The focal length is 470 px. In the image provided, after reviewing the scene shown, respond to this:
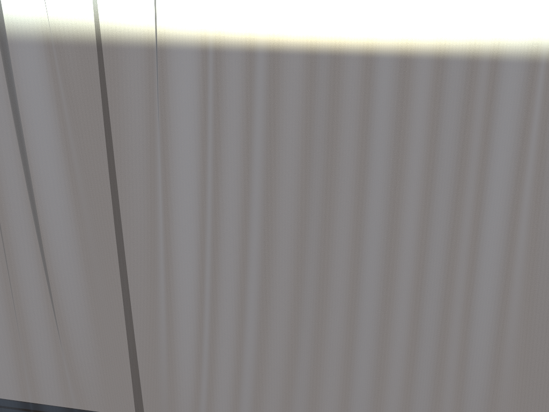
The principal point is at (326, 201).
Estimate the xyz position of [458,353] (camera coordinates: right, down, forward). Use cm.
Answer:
(32, 37, 116)

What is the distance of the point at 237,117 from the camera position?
1.06 metres

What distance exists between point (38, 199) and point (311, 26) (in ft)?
2.48

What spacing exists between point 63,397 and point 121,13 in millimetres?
1076

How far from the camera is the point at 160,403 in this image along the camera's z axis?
1296 millimetres

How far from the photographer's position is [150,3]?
40.7 inches

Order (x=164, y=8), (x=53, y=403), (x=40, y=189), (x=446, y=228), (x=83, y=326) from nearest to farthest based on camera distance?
(x=164, y=8) < (x=446, y=228) < (x=40, y=189) < (x=83, y=326) < (x=53, y=403)

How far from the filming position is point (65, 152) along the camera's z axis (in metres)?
1.14

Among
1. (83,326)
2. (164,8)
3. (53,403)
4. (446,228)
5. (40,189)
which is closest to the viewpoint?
(164,8)

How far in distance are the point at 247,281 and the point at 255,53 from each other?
1.80 ft

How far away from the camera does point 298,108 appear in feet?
3.36

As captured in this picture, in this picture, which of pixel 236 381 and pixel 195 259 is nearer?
pixel 195 259

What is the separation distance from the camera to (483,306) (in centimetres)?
109

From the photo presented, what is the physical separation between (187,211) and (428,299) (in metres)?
0.61

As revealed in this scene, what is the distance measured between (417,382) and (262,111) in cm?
77

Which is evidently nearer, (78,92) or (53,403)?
(78,92)

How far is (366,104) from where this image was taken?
103cm

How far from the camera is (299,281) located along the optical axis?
3.80 ft

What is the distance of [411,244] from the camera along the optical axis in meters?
1.08

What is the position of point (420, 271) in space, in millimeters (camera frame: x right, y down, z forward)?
(222, 167, 1120)

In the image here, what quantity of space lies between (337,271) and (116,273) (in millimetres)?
562

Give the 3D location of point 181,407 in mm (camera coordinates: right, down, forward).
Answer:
(-393, 560, 1278)

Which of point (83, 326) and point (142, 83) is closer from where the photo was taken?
point (142, 83)
